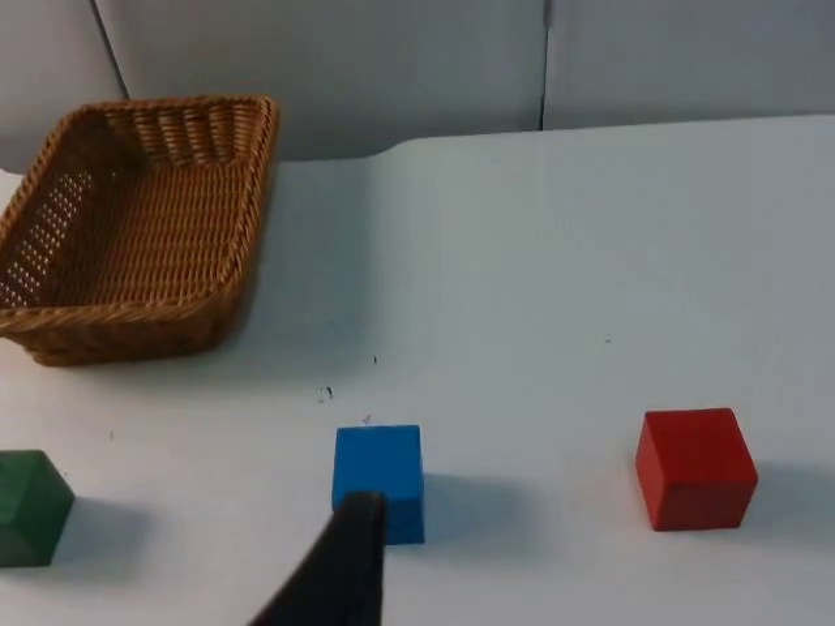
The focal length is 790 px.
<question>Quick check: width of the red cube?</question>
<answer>approximately 0.067 meters</answer>
